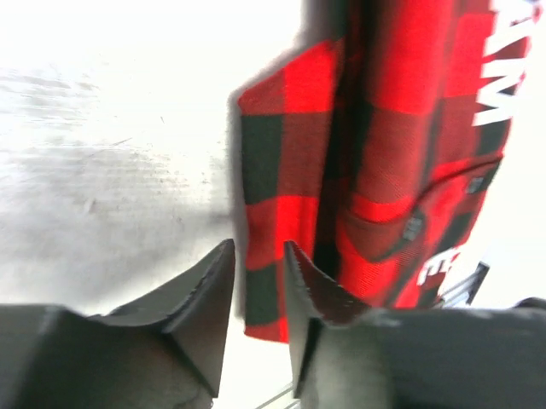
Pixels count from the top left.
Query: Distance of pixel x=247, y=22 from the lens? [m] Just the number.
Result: 0.136
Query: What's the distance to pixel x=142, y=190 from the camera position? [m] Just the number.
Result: 0.136
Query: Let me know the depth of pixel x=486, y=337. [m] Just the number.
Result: 0.031
